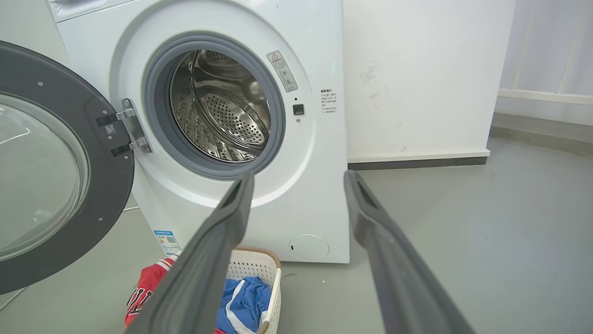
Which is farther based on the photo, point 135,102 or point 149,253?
point 149,253

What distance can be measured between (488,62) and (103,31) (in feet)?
3.994

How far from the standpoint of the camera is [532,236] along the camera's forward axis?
67.2cm

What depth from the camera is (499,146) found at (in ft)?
3.856

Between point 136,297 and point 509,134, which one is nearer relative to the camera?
point 136,297

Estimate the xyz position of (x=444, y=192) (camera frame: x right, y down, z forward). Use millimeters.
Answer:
(619, 109, 926)

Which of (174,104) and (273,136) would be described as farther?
(174,104)

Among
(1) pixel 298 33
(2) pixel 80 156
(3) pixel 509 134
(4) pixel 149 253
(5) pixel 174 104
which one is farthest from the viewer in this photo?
(3) pixel 509 134

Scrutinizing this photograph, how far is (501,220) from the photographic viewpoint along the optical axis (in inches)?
29.59

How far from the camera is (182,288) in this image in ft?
0.198

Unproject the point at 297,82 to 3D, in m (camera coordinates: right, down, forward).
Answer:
(0.008, -0.167, 0.459)

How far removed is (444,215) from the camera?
0.810 meters

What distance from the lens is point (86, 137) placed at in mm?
477

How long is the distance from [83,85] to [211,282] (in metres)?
0.604

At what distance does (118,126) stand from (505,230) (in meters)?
1.146

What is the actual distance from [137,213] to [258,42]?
41.92 inches

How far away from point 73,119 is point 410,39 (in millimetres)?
1060

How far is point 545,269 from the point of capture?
57.7 cm

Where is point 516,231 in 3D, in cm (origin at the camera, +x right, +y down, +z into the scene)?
(71.1, 21.0, 69.9)

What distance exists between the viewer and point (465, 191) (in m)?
0.906

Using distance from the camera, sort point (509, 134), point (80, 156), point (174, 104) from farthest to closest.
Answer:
point (509, 134) > point (174, 104) > point (80, 156)

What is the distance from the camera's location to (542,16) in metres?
0.998

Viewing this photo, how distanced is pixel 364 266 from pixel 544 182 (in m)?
0.859
